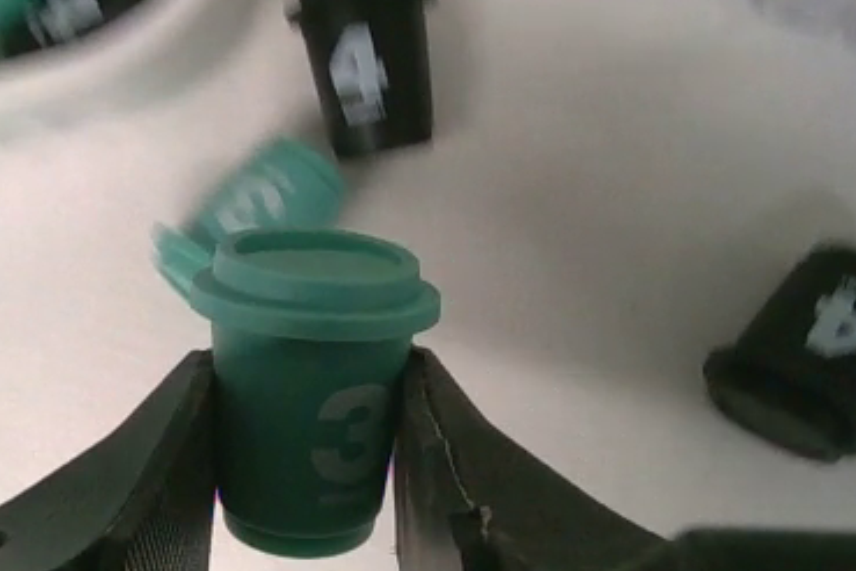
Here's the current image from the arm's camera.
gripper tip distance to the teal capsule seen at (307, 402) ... 2.9 cm
